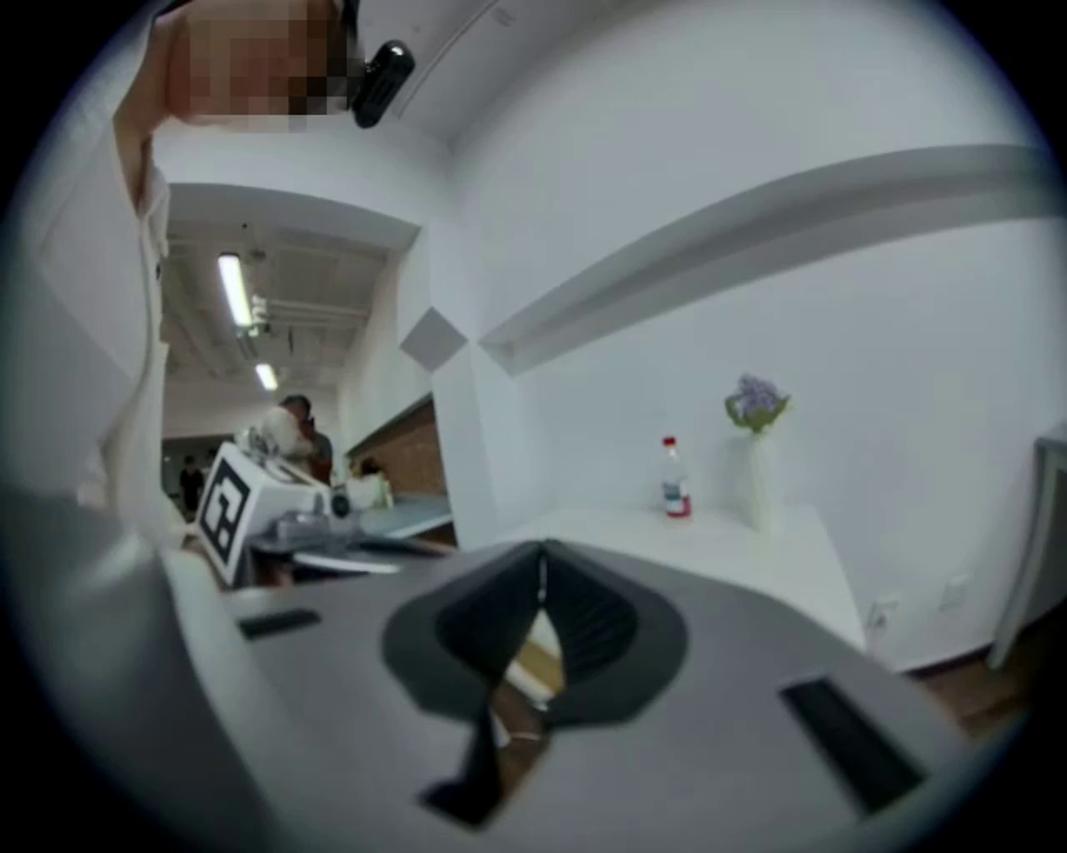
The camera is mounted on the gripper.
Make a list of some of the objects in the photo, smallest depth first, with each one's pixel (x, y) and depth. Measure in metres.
purple flower: [756, 404], 0.378 m
white vase: [762, 465], 0.388 m
plastic bottle: [677, 502], 0.523 m

